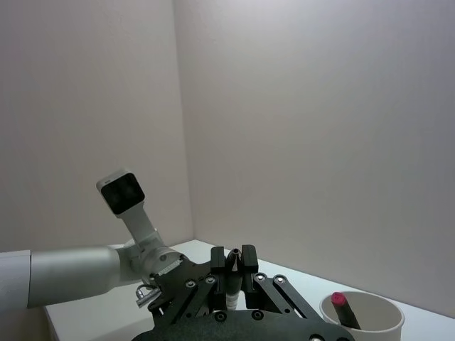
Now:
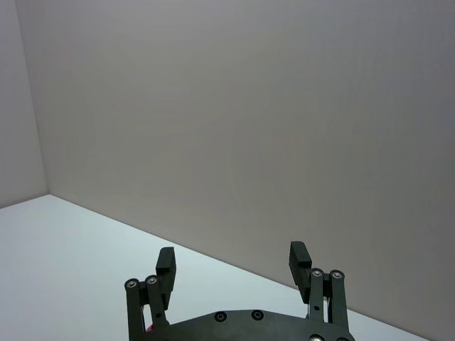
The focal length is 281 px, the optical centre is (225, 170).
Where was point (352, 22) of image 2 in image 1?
[438, 70]
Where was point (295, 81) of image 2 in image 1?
[396, 121]
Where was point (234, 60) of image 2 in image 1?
[343, 114]
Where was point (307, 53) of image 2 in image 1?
[403, 99]
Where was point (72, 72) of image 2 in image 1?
[218, 143]
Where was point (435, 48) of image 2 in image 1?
out of view
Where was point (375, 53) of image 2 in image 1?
out of view
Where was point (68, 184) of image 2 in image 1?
[210, 229]
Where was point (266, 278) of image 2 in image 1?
[397, 302]
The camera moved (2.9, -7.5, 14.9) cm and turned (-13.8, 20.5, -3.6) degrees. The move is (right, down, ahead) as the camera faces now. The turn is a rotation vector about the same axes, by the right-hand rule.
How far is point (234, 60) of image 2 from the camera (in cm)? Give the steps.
Same point in image 1: (343, 114)
Lens distortion: small
Without the rotation = (343, 114) rotated by (13.8, -20.5, 3.6) degrees = (246, 51)
Shift in x = 246 - 234 = 12 px
Pixels from centre = 246 - 225 = 21 px
Depth = (focal length * move right - pixels from centre * move ahead) / shift = (281 * 2.9 - 21 * 14.9) / 12 = (814.9 - 312.9) / 12 = 502 / 12 = 41.8 cm
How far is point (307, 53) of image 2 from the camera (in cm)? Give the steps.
Same point in image 1: (403, 99)
Lens distortion: small
Without the rotation = (403, 99) rotated by (13.8, -20.5, 3.6) degrees = (298, 45)
Shift in x = 298 - 307 = -9 px, too small to triangulate
Depth by eye: about 36.6 cm
